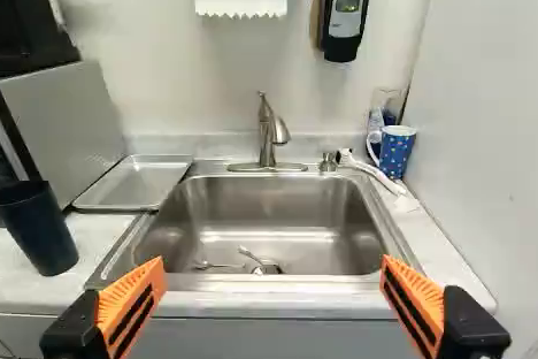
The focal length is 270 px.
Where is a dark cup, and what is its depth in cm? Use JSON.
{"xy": [37, 228], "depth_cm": 43.6}
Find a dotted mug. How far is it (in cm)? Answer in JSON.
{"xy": [394, 151], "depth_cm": 71.5}
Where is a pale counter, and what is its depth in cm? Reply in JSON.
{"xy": [450, 249], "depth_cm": 53.6}
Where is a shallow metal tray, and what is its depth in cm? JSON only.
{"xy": [133, 183], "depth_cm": 77.5}
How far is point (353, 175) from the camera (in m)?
0.786
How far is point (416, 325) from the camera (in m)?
0.135
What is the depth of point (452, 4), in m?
0.559
